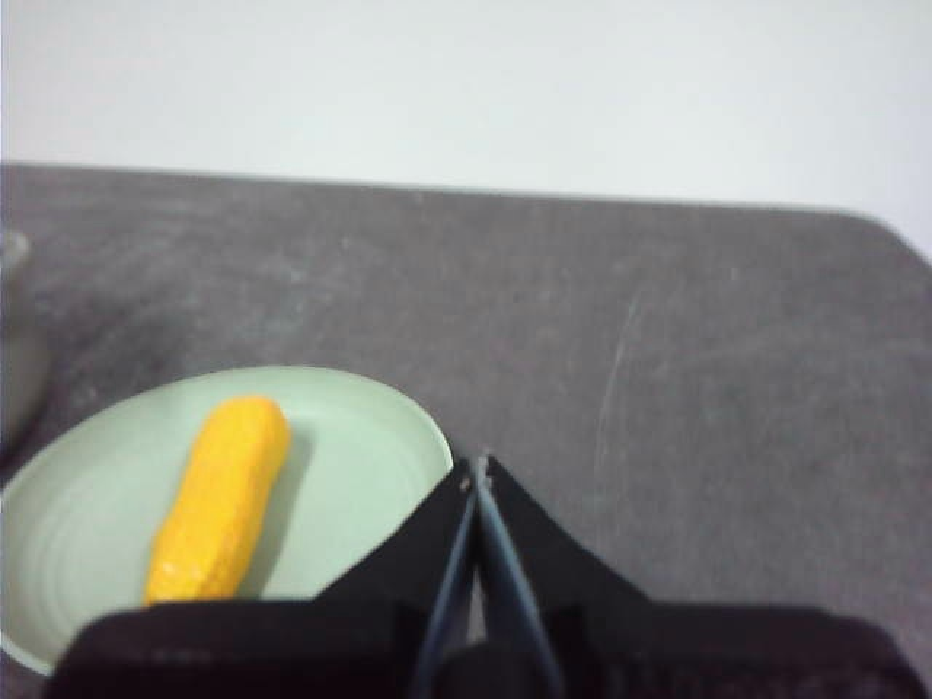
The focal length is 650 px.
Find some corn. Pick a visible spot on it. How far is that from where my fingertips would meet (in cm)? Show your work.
Where the fingertips would meet: at (477, 473), depth ≈ 13.4 cm
Corn: at (208, 535), depth ≈ 25.8 cm
Ahead = object depth - fingertip depth = 25.8 - 13.4 = 12.4 cm
Right of the fingertips ≈ -10.5 cm
Down from the fingertips ≈ 4.8 cm
Distance = √(ahead² + right² + down²) = √(12.4² + (-10.5)² + 4.8²) = 16.9 cm
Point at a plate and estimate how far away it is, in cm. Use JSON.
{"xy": [85, 508], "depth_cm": 31.0}
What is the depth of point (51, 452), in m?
0.32
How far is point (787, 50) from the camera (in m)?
0.65
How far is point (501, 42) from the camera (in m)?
0.69
